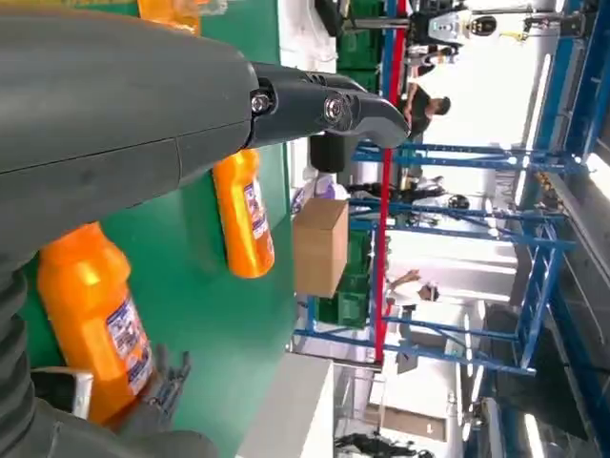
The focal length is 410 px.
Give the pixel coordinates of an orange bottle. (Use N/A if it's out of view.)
(88, 314)
